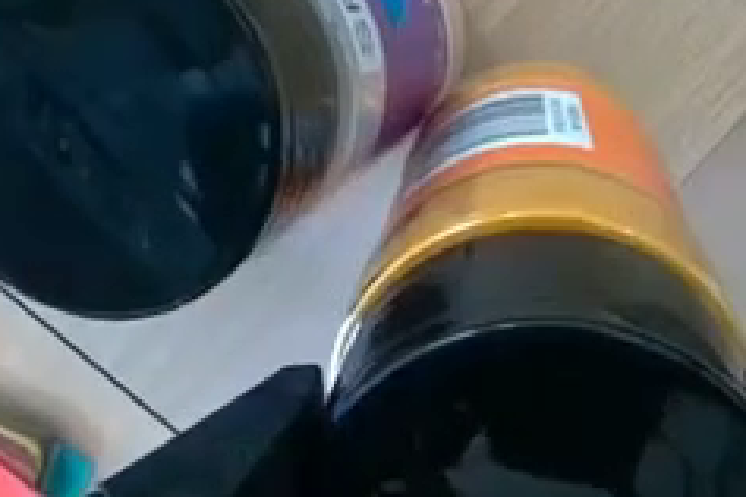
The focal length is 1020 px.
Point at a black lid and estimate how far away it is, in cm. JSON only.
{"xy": [92, 92], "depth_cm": 10.4}
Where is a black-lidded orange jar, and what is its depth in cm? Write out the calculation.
Pixel: (552, 495)
Opposite edges: (332, 397), (744, 397)
Size in the image = 744 - 332 = 412 px
Real size ≈ 3.5 cm
Depth = focal length * real size / size in the image = 1020 * 3.5 / 412 = 8.7 cm
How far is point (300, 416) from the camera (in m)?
0.091
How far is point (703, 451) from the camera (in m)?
0.085
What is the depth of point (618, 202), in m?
0.111
